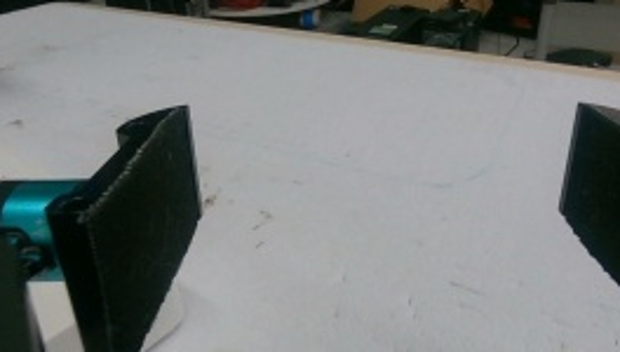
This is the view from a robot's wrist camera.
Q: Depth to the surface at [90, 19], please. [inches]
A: approx. 22.9 in
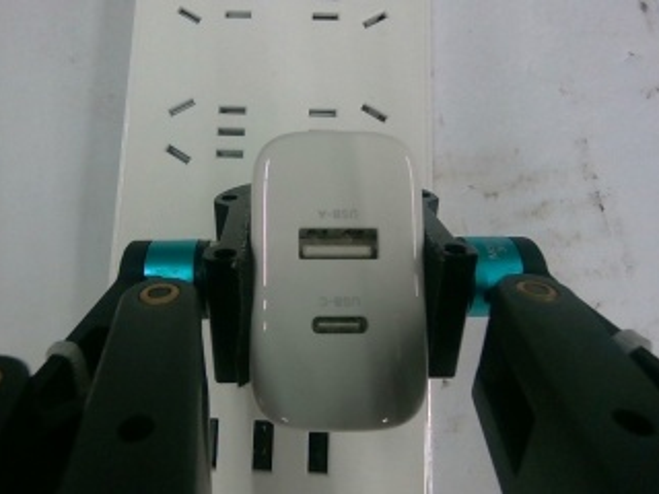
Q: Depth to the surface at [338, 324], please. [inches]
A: approx. 3.2 in
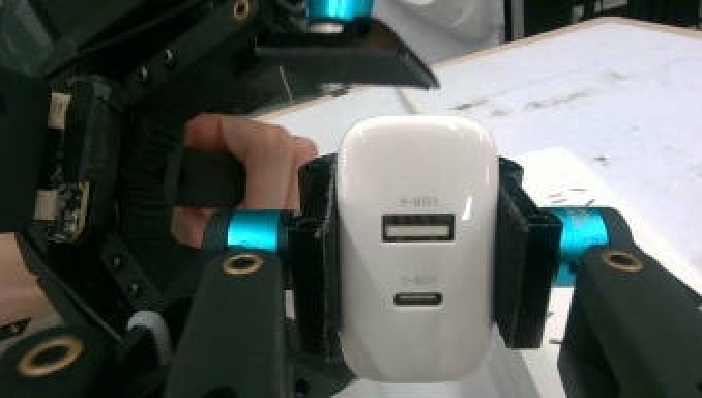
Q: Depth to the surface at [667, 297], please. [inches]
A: approx. 2.6 in
